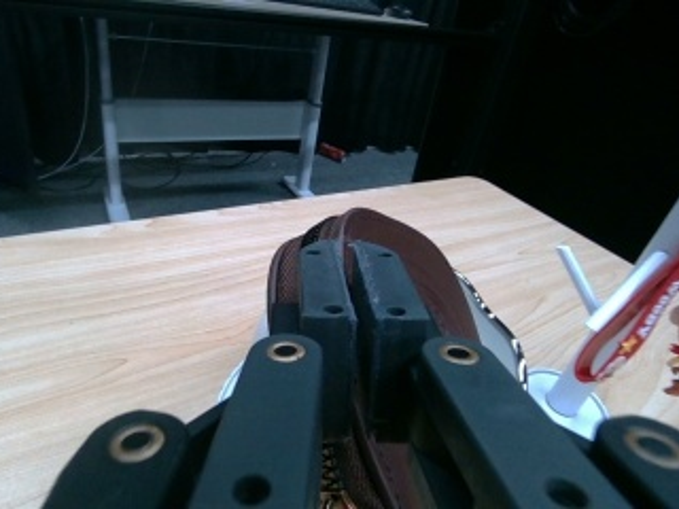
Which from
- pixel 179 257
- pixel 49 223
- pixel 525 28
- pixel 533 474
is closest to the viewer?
pixel 533 474

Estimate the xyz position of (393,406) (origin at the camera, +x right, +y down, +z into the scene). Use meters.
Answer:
(0.009, 0.027, 0.082)

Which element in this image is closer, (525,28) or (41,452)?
(41,452)

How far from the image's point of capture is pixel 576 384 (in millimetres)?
299

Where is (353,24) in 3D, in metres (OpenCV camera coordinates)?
(0.032, -0.569, 1.142)

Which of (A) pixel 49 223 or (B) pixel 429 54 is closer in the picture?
(A) pixel 49 223

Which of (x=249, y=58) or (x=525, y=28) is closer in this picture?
(x=525, y=28)

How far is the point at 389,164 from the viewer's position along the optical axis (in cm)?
239.7

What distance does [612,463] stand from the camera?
0.057 metres

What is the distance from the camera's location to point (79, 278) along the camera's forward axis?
34.7 centimetres

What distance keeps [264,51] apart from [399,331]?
1774 mm

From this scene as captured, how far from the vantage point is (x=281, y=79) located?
1747mm

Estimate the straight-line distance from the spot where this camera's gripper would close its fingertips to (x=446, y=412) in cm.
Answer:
5.4

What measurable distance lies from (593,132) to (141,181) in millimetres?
1526

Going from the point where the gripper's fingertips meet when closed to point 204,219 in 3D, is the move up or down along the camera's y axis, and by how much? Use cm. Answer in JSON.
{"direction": "up", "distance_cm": 4.3}

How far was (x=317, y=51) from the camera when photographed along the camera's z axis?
1640 millimetres

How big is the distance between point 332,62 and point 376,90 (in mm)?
277

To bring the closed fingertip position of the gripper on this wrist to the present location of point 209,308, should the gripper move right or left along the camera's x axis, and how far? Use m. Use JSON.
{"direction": "left", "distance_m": 0.101}

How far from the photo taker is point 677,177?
3.461 ft

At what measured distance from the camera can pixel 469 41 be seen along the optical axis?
1339mm

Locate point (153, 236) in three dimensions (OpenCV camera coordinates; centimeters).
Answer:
(-17.2, -1.7, 41.4)

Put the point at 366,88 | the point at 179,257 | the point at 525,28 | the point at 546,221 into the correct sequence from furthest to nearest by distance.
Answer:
1. the point at 366,88
2. the point at 525,28
3. the point at 546,221
4. the point at 179,257

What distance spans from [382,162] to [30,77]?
1.577 m

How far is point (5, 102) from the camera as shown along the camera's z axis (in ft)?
3.871

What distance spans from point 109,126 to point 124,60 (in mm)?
242

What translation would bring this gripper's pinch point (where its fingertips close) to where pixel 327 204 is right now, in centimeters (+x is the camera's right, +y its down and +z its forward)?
(-1.4, -6.5, 41.8)

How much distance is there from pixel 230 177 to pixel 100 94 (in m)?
0.675
